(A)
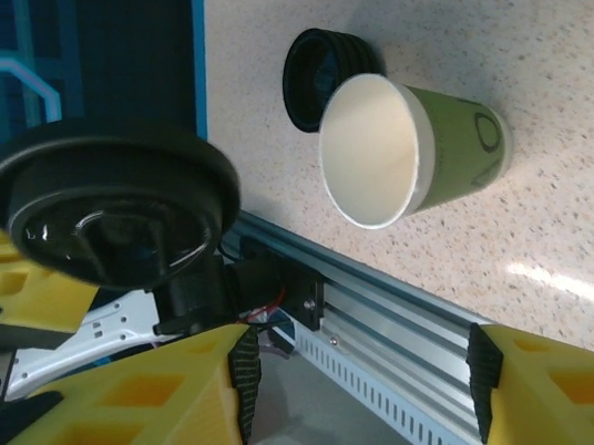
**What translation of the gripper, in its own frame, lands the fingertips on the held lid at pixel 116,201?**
That's 82 mm left, 3 mm up and 59 mm forward.

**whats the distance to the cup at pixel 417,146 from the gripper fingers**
138 mm in a straight line.

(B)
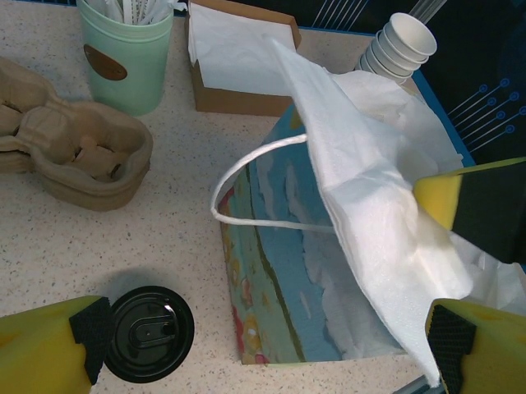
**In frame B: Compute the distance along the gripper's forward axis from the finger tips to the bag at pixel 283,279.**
Something like 130 mm.

